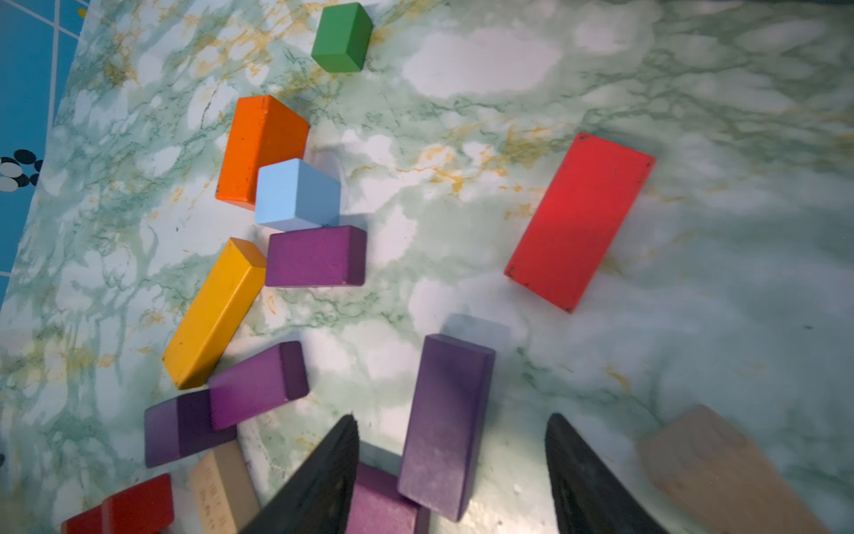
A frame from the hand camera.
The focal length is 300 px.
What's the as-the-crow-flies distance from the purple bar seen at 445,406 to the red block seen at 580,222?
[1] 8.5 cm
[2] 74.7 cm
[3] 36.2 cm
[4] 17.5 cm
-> 1
